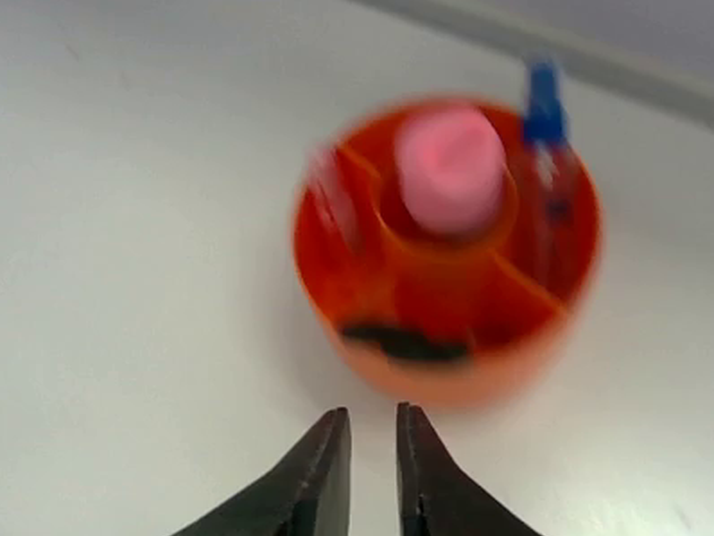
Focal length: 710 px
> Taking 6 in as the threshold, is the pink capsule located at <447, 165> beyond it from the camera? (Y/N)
Y
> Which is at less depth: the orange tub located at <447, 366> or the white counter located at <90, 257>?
The orange tub
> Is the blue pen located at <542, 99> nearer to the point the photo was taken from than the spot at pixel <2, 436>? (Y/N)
Y
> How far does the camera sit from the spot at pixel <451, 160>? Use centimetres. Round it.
Around 28 cm
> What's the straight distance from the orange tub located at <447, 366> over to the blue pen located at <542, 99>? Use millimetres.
Around 131 mm
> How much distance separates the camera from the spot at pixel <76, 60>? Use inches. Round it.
Around 21 in
